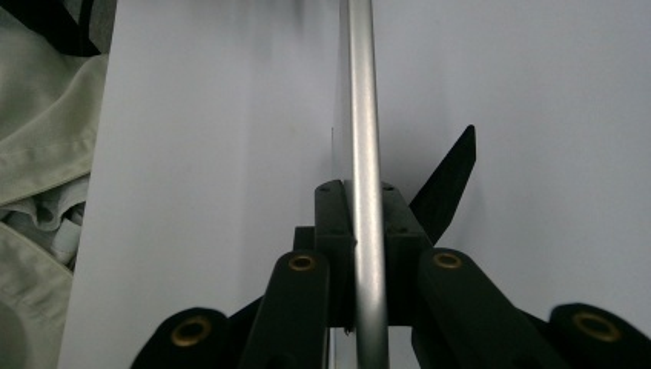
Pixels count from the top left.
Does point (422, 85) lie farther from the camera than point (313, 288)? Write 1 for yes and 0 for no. 1
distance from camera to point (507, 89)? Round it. Roughly 0.26 m.
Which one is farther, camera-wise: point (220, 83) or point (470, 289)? Point (220, 83).
